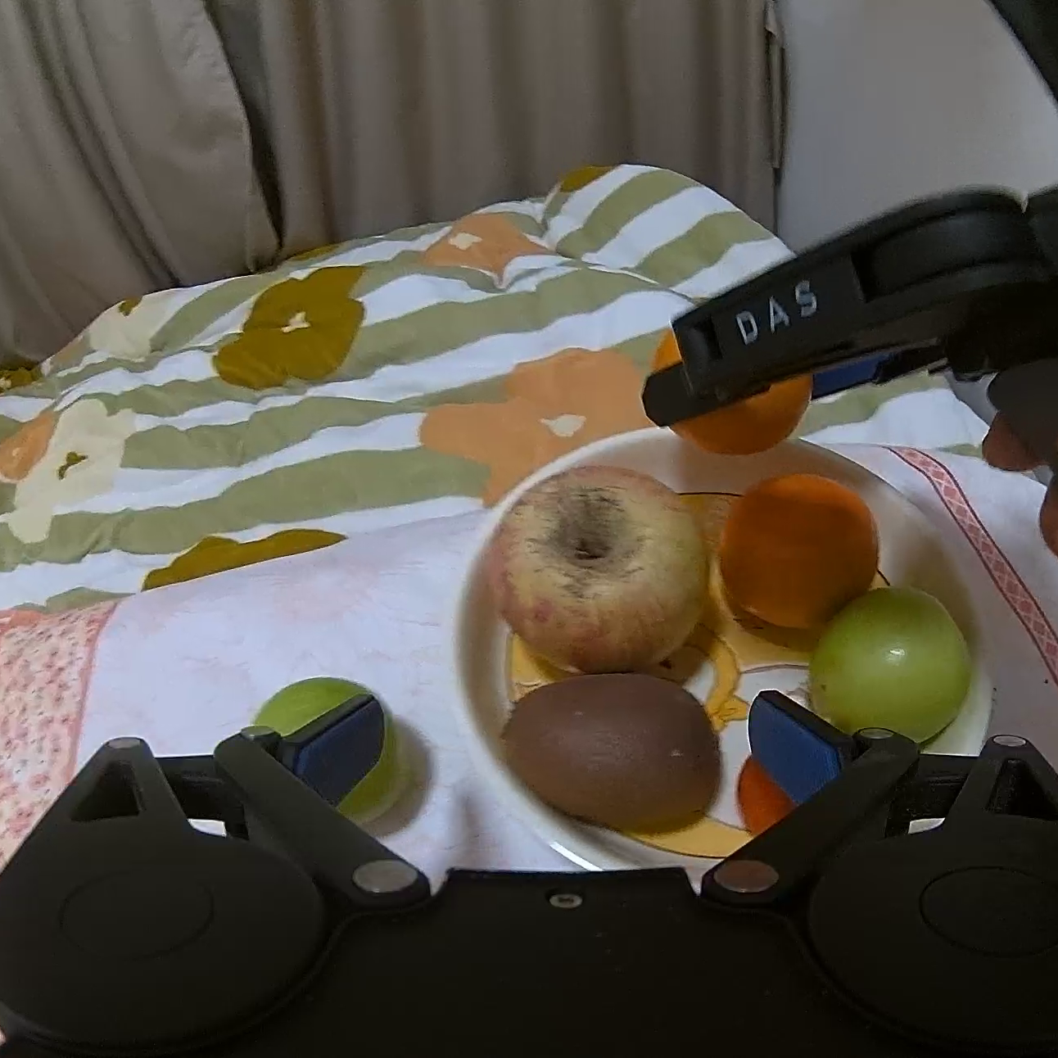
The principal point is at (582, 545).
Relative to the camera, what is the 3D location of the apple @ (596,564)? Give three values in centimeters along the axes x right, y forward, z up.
(0.9, 18.3, -0.1)
